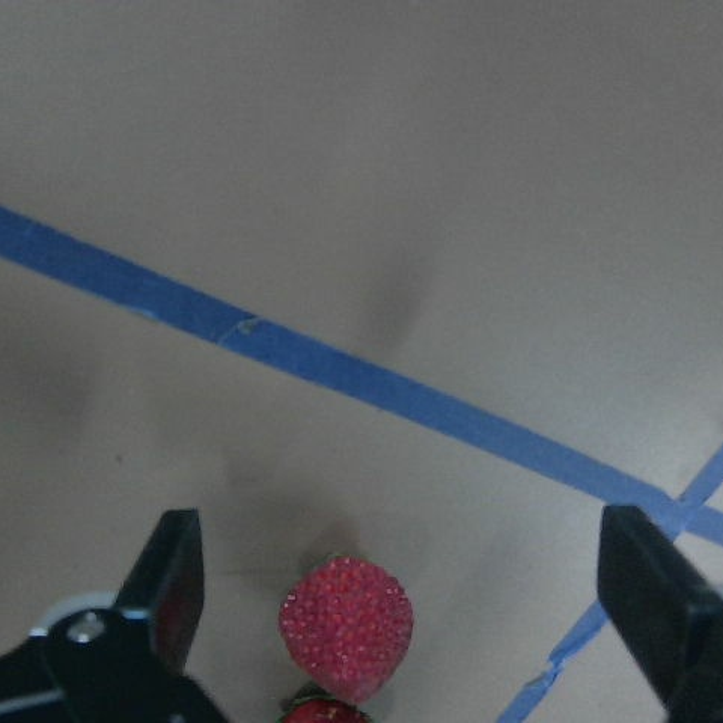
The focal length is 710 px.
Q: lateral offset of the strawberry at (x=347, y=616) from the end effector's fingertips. 1.2 centimeters left.
